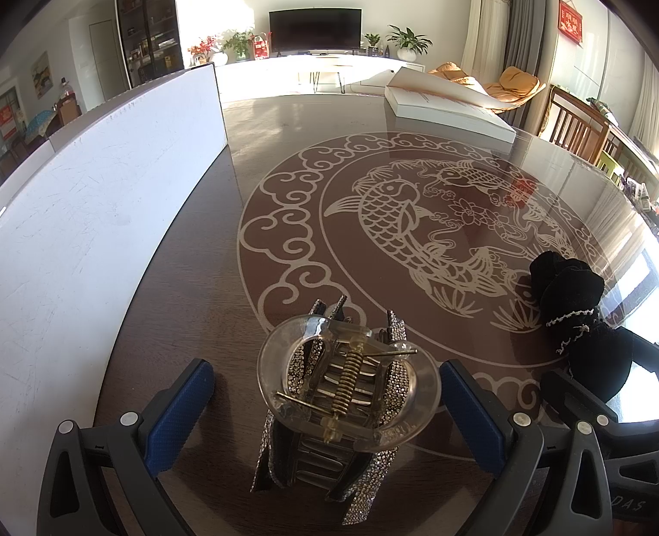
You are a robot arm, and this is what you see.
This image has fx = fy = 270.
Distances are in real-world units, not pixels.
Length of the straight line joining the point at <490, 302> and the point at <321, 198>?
5.3 in
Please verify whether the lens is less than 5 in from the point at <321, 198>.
nope
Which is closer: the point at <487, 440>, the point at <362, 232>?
the point at <487, 440>
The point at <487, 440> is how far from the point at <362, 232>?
5.4 in
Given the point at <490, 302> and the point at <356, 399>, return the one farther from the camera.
the point at <490, 302>
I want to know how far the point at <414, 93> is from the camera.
13.9 in
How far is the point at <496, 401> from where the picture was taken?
2.7 in
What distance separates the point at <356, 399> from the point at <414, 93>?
17.8 in
